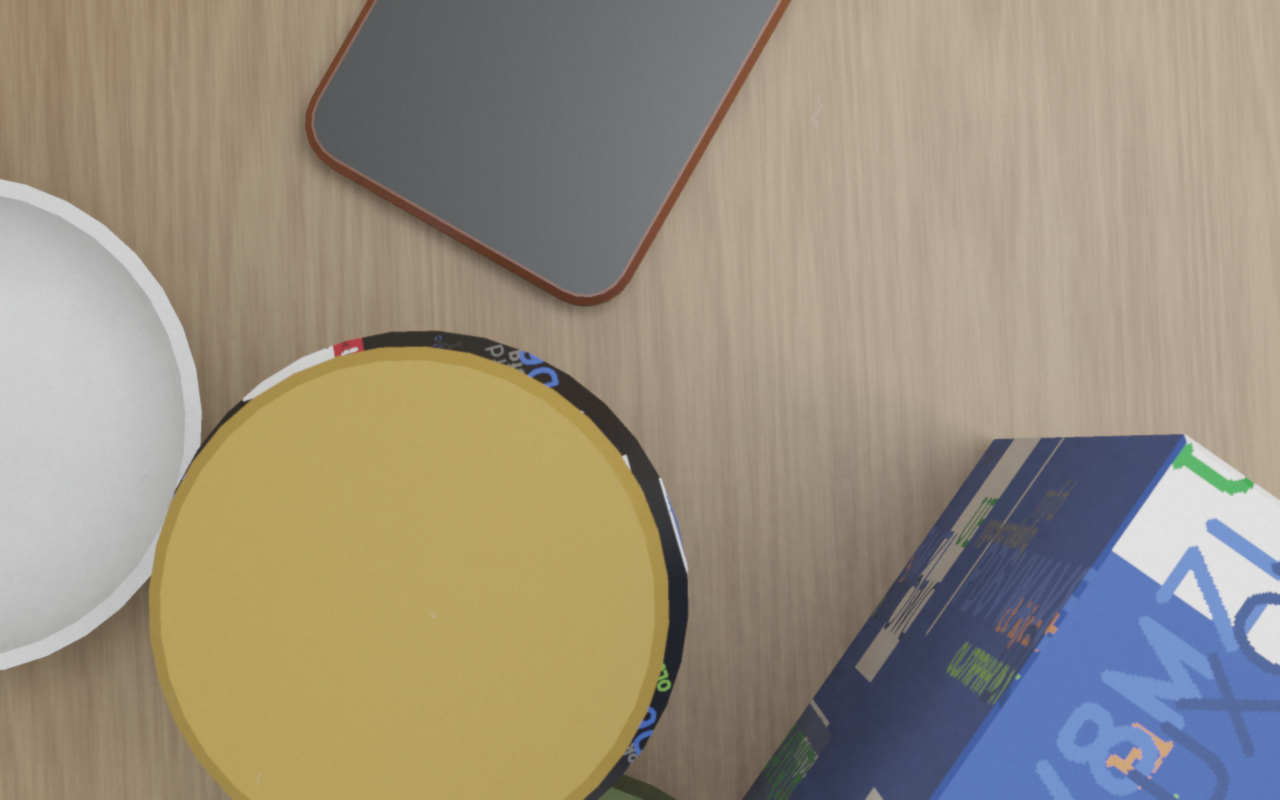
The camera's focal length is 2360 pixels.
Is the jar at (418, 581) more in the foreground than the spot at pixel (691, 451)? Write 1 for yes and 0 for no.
1
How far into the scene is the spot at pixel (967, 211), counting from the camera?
47.1 cm
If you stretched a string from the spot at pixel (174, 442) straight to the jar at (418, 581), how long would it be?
13.4 cm
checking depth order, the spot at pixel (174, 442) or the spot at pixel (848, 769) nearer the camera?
the spot at pixel (848, 769)
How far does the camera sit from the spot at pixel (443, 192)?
46.3 cm
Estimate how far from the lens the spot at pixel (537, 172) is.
46.3 cm
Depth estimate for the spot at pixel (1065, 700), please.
30.5 cm
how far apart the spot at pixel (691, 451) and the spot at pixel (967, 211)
7.3 cm
